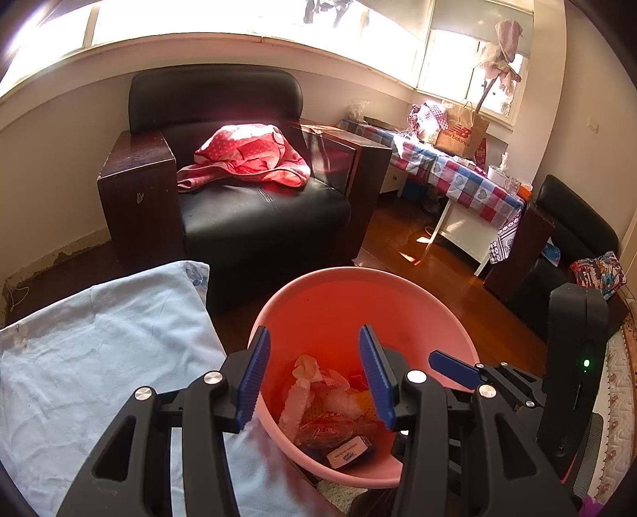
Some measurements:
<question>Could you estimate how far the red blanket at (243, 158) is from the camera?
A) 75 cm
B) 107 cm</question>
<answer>A)</answer>
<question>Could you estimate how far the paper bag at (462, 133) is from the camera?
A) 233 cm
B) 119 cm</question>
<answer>B)</answer>
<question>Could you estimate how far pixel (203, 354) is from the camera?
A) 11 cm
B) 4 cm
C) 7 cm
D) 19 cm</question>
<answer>D)</answer>
